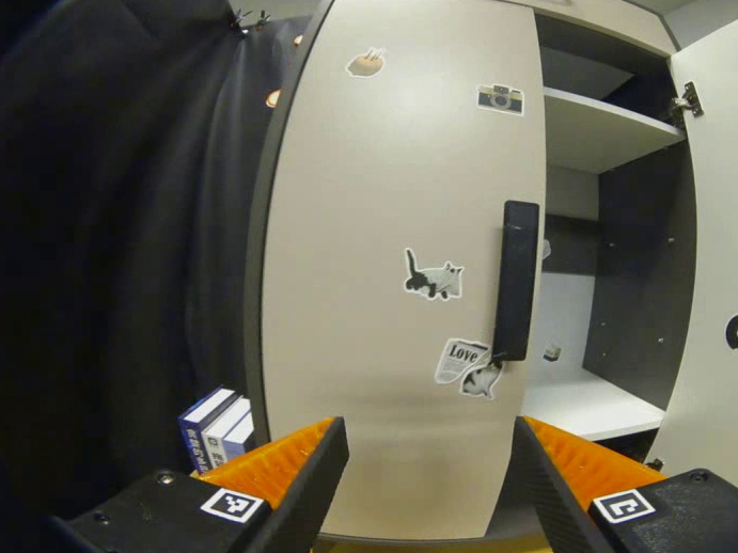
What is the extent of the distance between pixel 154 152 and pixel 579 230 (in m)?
0.841

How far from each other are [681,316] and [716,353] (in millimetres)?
86

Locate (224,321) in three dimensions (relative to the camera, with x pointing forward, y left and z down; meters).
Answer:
(0.740, 0.338, 0.117)

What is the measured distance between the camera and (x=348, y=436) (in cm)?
29.2

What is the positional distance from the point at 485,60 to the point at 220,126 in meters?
0.696

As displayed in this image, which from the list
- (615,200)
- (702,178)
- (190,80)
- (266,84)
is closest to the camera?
(702,178)

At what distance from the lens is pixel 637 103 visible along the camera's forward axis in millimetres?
341

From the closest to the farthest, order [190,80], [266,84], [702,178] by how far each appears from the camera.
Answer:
[702,178], [190,80], [266,84]

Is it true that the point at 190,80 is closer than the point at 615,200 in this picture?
No

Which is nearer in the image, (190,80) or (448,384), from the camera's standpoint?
(448,384)

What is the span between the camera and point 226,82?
28.12 inches

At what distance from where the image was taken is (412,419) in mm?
286

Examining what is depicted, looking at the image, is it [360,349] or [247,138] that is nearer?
[360,349]

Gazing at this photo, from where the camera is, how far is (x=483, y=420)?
28.1cm

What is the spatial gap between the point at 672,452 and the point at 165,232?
94.6 cm

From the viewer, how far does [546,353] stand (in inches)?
21.75

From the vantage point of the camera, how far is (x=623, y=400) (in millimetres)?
357

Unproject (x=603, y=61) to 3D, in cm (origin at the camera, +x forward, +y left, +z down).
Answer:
(31.8, -32.7, -37.1)

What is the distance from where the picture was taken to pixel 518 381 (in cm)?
27.4

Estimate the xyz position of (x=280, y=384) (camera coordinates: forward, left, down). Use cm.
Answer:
(29.1, 8.4, 11.1)

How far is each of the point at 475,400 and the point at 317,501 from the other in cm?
21.9

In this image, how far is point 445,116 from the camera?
0.266 m

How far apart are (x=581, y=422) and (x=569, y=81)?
1.999 ft
